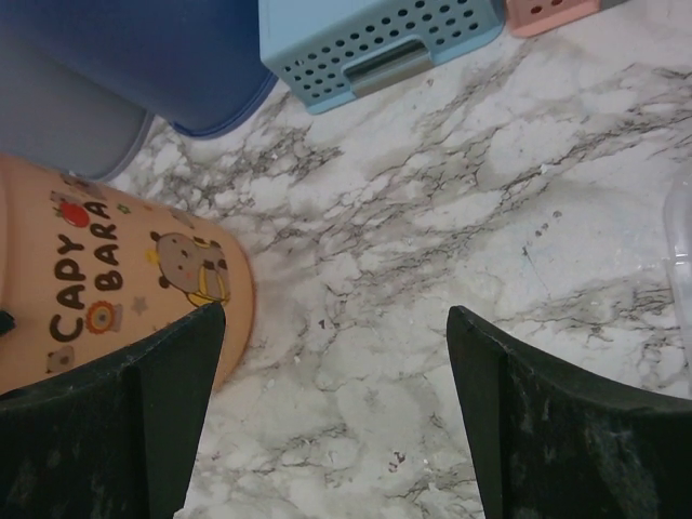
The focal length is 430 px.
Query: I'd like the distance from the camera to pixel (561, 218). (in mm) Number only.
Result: 312
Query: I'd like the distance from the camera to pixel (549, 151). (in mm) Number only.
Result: 323
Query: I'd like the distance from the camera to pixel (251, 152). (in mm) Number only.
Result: 494
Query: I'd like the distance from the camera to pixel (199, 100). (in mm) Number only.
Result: 461
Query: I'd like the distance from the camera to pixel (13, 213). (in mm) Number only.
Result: 262
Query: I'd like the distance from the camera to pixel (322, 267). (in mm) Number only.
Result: 418
